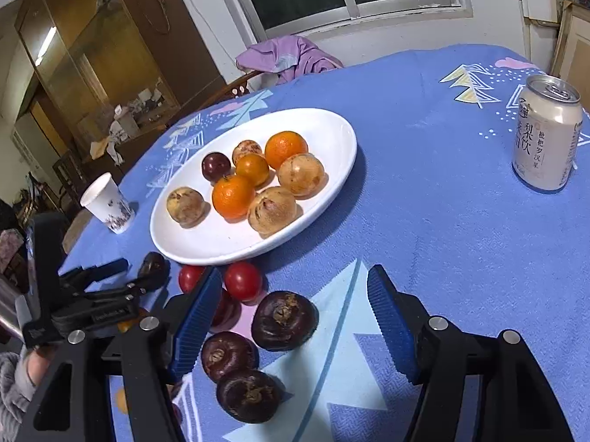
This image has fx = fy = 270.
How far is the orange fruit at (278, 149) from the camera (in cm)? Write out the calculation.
True size ≈ 4.6 cm
Edges: (265, 158), (302, 136)
Apparent size = √((302 - 265)² + (158 - 136)²) = 43 px
Distance = focal length · true size / apparent size = 270 · 4.6 / 43 = 28.9 cm
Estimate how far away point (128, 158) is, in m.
1.27
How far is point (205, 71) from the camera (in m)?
1.30
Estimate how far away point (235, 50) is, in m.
1.31
